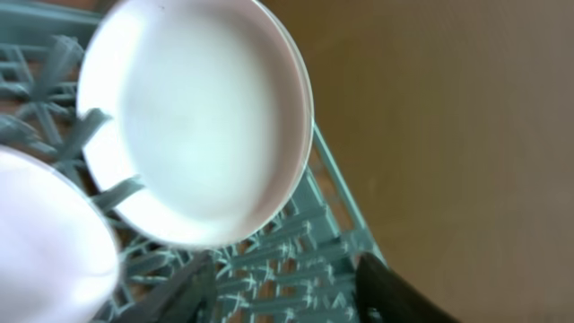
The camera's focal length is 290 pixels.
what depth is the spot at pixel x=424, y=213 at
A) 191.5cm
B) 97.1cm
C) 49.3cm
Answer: C
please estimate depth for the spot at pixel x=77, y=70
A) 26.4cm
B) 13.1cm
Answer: A
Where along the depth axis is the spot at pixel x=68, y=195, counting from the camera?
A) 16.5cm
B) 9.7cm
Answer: A
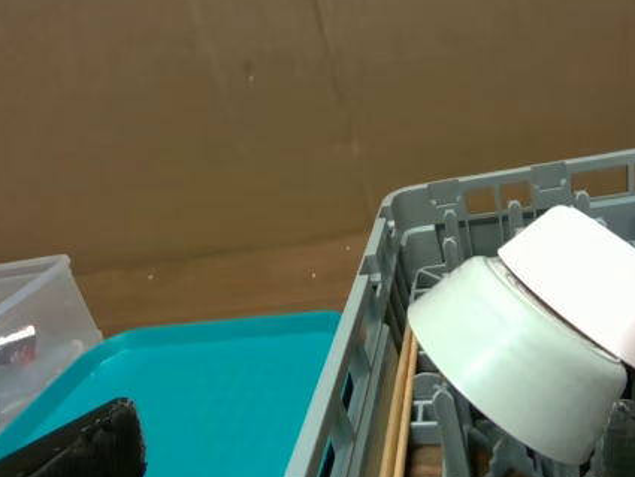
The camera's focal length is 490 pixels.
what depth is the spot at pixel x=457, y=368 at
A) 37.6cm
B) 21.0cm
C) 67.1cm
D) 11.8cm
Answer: B
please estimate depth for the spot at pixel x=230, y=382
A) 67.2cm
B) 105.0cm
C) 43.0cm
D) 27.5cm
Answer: C
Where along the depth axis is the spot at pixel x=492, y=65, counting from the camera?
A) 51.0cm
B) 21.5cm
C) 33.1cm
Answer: A
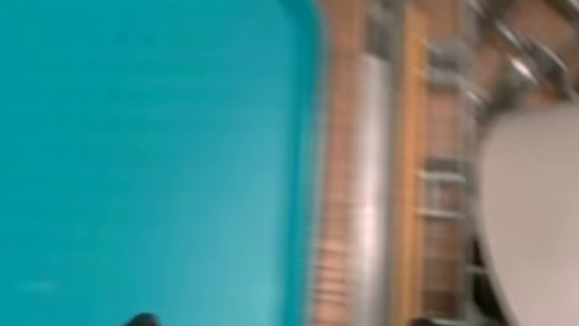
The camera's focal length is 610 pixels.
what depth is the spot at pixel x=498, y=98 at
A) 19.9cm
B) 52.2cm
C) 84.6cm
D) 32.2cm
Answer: D
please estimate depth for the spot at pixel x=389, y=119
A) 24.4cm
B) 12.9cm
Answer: A
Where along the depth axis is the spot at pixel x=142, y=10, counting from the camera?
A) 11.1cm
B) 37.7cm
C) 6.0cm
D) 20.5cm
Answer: B
